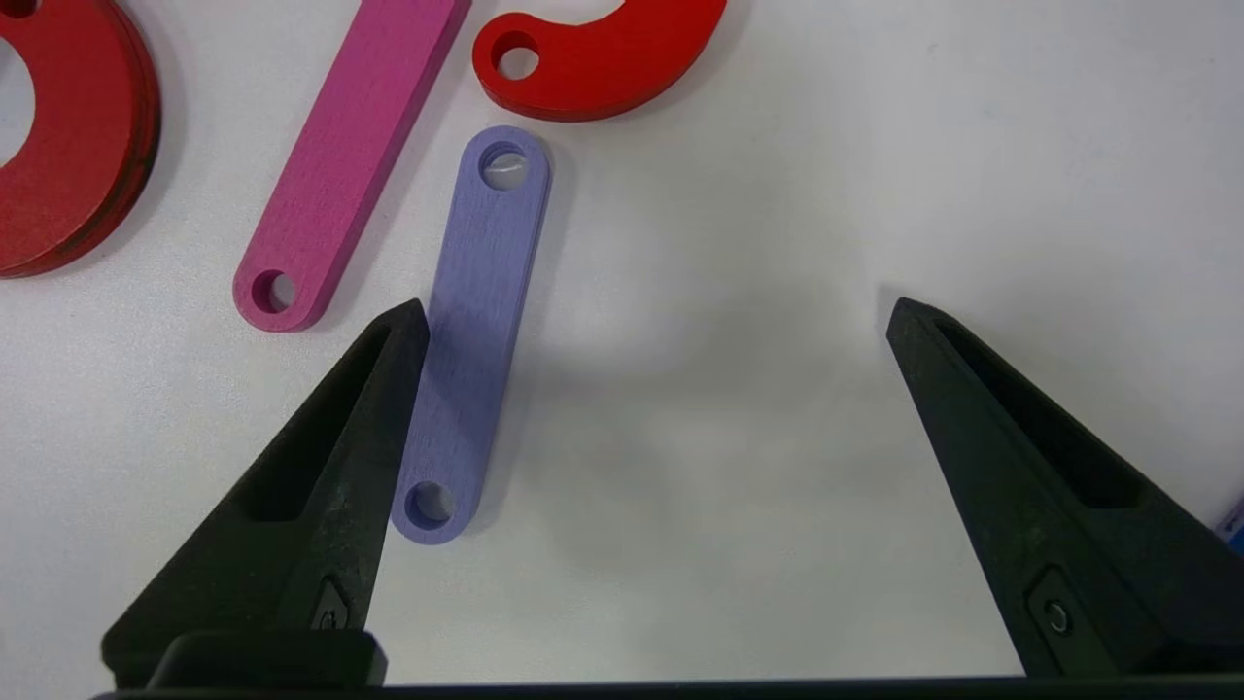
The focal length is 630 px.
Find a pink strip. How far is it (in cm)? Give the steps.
Position in the image: (395, 47)
Endpoints: (300, 134), (387, 175)
Size in the image = sqrt((387 - 300)^2 + (175 - 134)^2) = 96 px
Actual size ≈ 2.0 cm
Depth = focal length * actual size / size in the image = 630 * 2.0 / 96 = 13.1 cm
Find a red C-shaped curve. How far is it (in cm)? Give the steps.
Position in the image: (619, 56)
Endpoints: (477, 74), (702, 49)
Size in the image = sqrt((702 - 477)^2 + (74 - 49)^2) = 226 px
Actual size ≈ 4.8 cm
Depth = focal length * actual size / size in the image = 630 * 4.8 / 226 = 13.4 cm
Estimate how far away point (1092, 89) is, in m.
0.135
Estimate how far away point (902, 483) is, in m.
0.134
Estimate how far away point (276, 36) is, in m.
0.136
